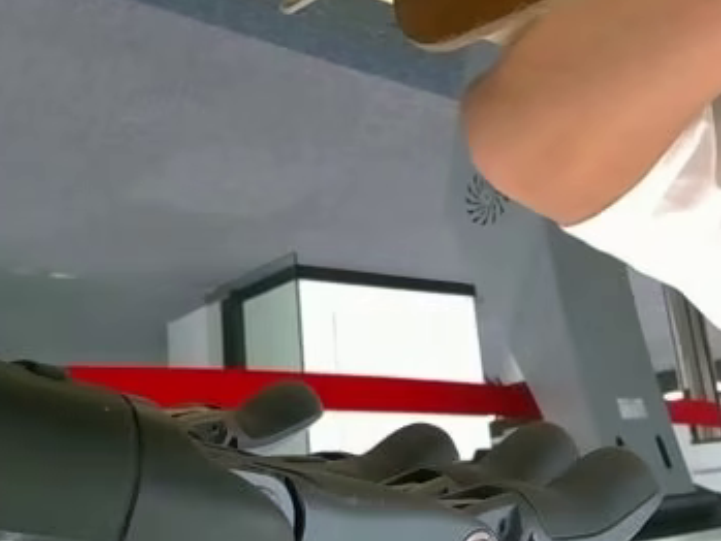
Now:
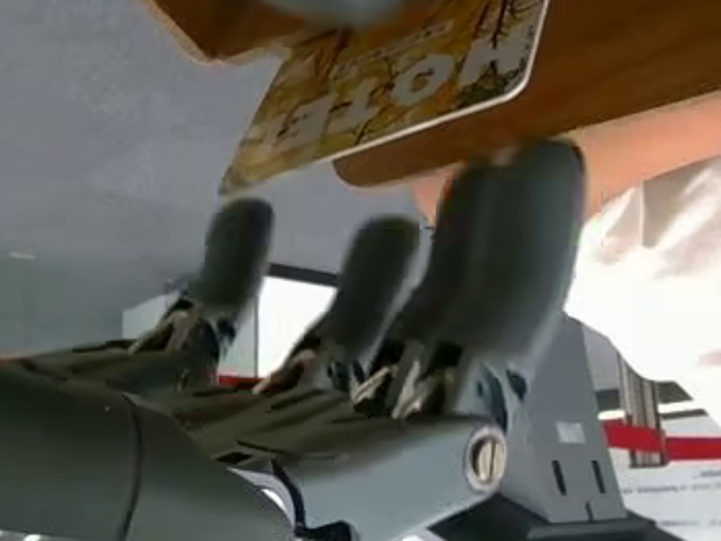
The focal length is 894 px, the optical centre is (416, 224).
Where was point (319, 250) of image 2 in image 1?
[357, 250]
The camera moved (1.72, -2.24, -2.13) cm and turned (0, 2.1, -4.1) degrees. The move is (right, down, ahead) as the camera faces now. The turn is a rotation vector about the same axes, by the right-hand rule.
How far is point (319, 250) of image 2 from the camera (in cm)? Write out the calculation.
Match in image 1: (357, 250)
Lens distortion: small
With the camera's turn undone = (357, 250) rotated by (0, -2.1, 4.1) degrees = (322, 245)
Disparity in y = 245 - 250 = -5 px, too small to triangulate
Depth ~ 346.6 cm
